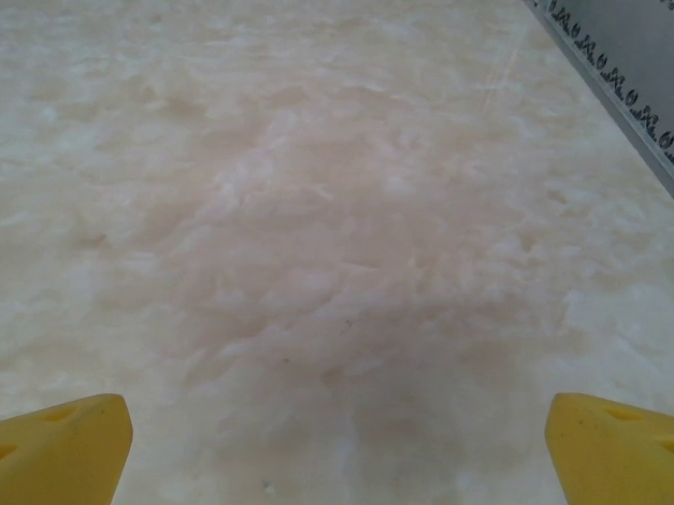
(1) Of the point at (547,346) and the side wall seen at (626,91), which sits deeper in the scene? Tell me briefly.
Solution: That's the side wall seen at (626,91).
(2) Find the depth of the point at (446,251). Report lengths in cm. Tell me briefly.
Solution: 26.0 centimetres or so.
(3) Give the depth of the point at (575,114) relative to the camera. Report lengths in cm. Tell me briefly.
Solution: About 33.6 centimetres.
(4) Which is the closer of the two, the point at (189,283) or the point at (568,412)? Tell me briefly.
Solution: Going with the point at (568,412).
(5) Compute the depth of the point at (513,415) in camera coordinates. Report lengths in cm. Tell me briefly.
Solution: Somewhere near 20.7 centimetres.
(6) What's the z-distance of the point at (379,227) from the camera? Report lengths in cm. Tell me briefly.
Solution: Maybe 27.0 centimetres.
